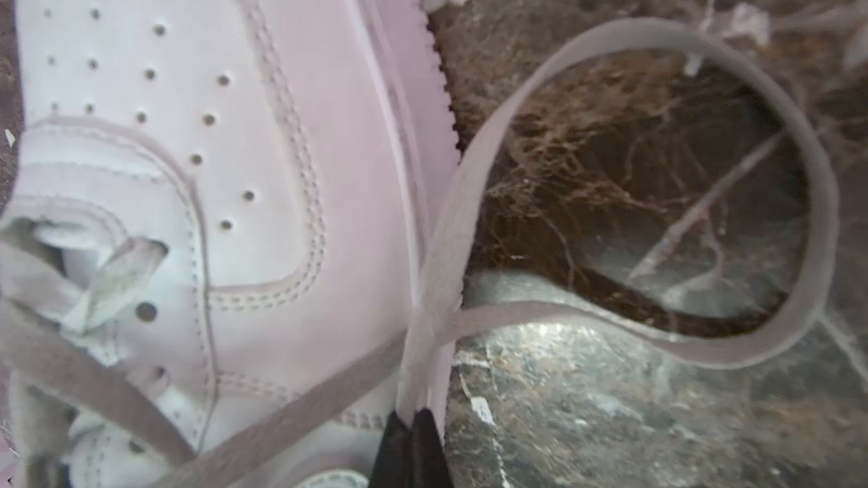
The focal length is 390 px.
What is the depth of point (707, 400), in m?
0.103
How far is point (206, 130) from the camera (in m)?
0.076
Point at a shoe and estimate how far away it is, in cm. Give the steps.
Location: (233, 234)
Edge pixels: (5, 211), (836, 211)
Span in pixels = 836 - 5 = 831 px
True span ≈ 16.9 cm
Depth = focal length * true span / span in pixels = 390 * 16.9 / 831 = 7.9 cm
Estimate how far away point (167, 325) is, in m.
0.081
